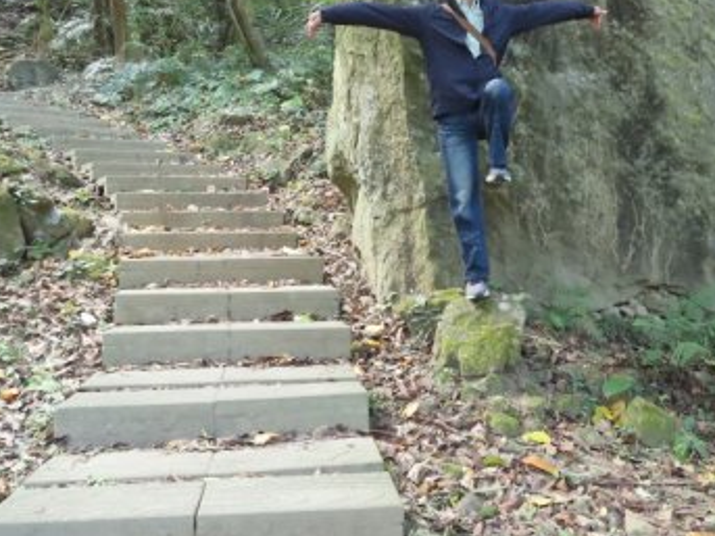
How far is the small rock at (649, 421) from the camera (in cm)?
491.8
